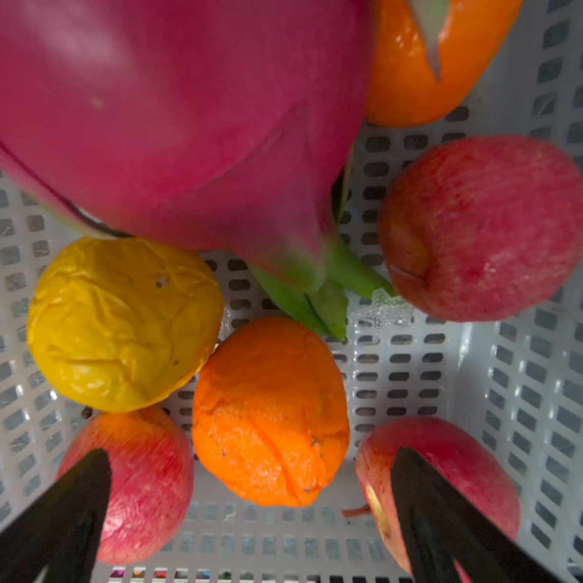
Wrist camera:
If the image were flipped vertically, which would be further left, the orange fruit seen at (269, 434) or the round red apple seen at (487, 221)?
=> The orange fruit
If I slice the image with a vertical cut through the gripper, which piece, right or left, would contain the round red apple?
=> Right
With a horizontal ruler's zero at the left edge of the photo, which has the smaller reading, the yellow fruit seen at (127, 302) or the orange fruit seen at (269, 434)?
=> The yellow fruit
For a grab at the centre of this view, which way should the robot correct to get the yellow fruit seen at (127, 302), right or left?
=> Left
